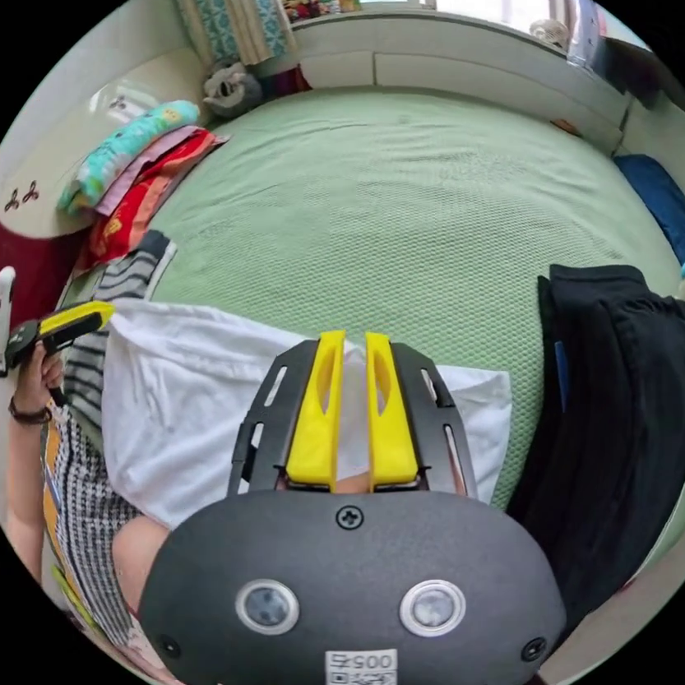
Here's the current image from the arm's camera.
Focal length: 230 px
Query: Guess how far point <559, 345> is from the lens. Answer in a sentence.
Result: The depth is 139mm.
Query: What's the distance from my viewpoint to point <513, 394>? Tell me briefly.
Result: Approximately 185mm.
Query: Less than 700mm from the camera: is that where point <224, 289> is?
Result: yes
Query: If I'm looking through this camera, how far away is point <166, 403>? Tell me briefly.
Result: About 254mm.
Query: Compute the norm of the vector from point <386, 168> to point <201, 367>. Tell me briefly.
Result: About 431mm, straight-line.
